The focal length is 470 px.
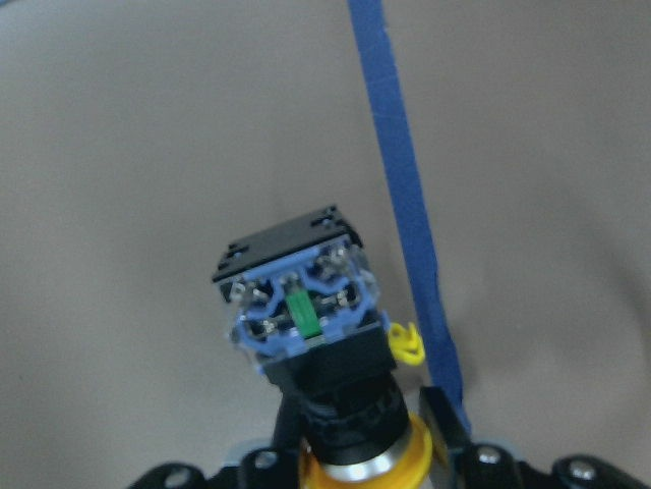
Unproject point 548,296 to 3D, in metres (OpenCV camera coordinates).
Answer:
(0.067, 0.015, 0.142)

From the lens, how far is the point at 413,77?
0.138 m

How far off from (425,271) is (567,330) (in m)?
0.046

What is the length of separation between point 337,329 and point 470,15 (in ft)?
0.313

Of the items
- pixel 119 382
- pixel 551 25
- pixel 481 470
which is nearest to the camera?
pixel 481 470

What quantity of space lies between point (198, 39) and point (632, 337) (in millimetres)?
160

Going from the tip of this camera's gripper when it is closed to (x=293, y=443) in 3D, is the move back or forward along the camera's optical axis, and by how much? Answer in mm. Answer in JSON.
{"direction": "back", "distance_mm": 37}

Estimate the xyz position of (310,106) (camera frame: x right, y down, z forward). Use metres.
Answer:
(-0.005, -0.043, 0.145)

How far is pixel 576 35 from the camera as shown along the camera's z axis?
12.9cm

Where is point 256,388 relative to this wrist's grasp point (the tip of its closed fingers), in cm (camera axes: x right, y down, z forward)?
(-3.6, -0.9, 0.3)

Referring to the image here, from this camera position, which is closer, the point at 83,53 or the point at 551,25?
the point at 551,25

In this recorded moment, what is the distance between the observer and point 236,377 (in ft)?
0.538

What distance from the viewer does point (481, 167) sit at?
13.9 centimetres

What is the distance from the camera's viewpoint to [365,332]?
0.111 m

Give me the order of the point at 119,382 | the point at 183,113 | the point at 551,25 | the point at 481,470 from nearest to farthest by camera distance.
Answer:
the point at 481,470 → the point at 551,25 → the point at 183,113 → the point at 119,382

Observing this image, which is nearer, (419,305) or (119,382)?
(419,305)

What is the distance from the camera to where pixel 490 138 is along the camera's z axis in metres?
0.137

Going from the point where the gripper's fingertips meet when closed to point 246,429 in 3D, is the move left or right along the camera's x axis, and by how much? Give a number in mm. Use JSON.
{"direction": "left", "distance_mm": 41}

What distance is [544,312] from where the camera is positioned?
143 millimetres

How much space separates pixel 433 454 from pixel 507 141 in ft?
0.308

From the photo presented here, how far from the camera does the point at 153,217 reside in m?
0.159

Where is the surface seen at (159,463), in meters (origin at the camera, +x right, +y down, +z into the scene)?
(-0.062, 0.081, 0.175)

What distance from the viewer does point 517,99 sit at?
0.442 ft

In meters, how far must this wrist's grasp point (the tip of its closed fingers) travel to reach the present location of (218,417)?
0.051

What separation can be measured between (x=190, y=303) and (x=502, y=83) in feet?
0.395

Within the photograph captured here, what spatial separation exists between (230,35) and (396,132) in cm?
5.9
